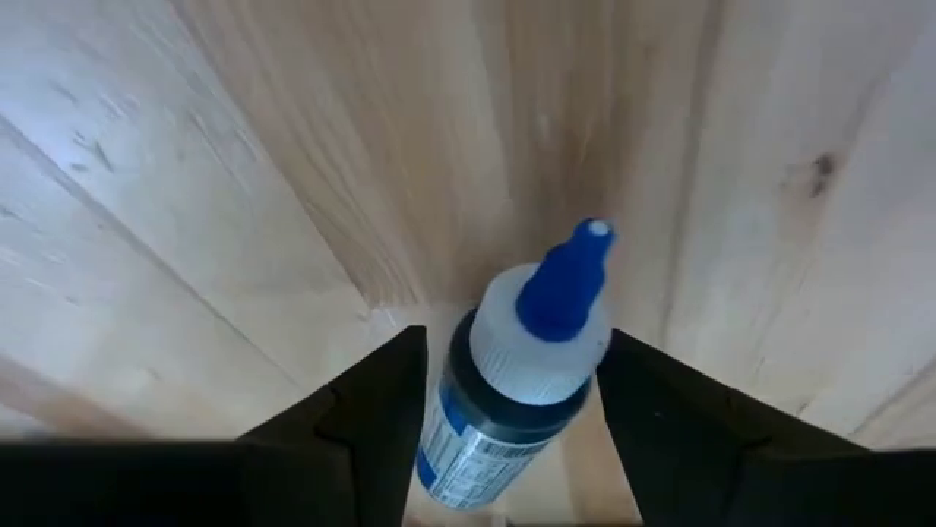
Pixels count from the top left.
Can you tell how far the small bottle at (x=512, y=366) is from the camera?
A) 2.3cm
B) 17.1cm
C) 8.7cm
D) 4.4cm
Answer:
C
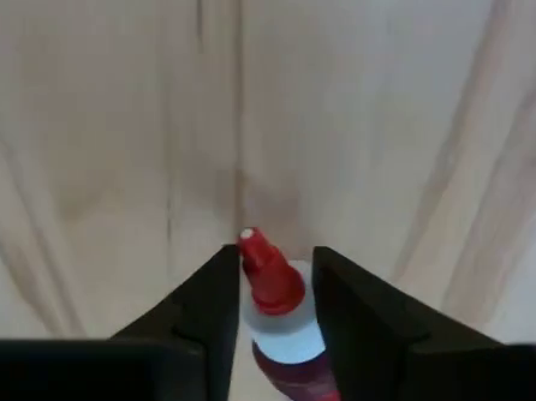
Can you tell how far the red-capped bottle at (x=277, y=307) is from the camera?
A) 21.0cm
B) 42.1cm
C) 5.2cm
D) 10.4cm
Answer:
D
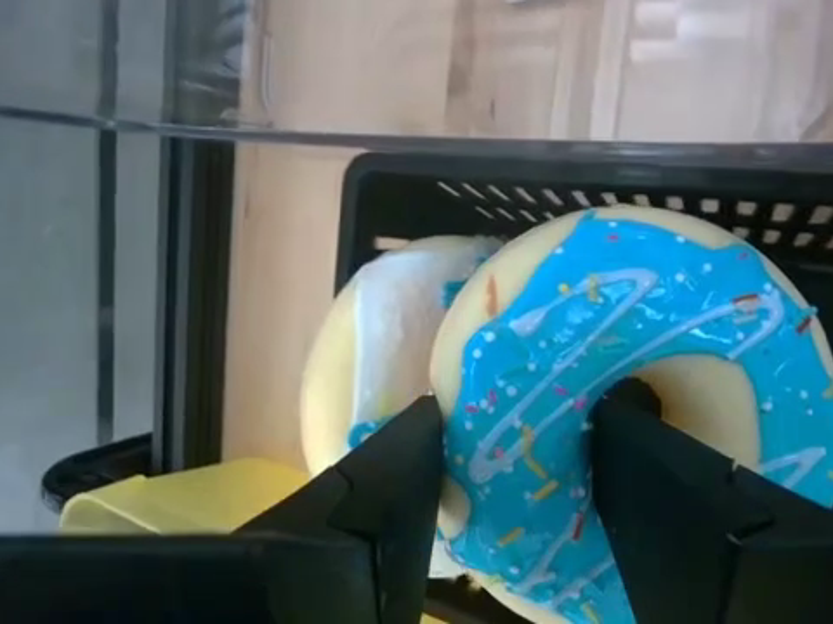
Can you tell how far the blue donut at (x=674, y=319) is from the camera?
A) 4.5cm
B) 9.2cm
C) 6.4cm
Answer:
B
